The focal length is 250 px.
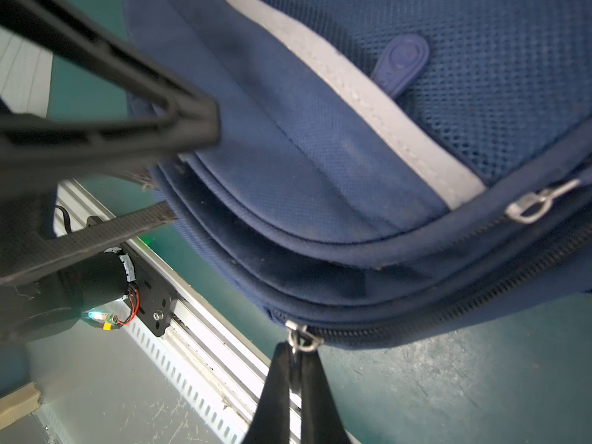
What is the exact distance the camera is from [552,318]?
16.5cm

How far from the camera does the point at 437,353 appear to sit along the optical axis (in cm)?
19.8

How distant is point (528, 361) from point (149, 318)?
39.4 centimetres

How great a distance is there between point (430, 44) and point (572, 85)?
0.038 meters

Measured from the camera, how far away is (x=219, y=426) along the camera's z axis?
0.314 meters

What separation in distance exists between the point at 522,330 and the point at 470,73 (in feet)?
0.594

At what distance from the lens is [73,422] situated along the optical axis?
1.641 feet

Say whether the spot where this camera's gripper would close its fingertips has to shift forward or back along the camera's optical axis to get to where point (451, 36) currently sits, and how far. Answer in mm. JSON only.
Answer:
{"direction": "back", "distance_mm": 19}

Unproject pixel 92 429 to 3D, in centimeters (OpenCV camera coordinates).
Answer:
(-38.1, 36.2, 46.6)

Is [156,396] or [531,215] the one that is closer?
[531,215]

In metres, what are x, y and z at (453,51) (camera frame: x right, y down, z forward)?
(0.048, -0.049, 0.075)

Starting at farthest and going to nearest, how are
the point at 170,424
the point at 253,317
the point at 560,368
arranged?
the point at 170,424
the point at 253,317
the point at 560,368

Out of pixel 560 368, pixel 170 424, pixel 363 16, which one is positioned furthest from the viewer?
pixel 170 424

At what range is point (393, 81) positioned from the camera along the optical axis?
80 mm

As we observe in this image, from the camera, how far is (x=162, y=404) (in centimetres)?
36.3

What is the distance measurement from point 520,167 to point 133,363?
49.7cm

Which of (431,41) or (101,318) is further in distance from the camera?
(101,318)

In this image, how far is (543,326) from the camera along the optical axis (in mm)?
168

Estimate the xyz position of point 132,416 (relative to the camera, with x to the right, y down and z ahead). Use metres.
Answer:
(-0.263, 0.292, 0.401)

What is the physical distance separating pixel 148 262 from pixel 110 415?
1.003ft

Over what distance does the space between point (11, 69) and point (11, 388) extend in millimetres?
611

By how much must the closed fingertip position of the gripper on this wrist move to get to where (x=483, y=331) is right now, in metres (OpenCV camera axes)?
(0.137, 0.026, 0.088)

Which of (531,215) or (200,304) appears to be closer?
(531,215)

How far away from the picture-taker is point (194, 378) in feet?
1.067

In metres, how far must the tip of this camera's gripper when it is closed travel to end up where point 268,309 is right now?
0.018

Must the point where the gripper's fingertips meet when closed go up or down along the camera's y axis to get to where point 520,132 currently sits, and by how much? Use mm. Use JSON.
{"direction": "up", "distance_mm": 70}

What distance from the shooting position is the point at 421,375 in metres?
0.205
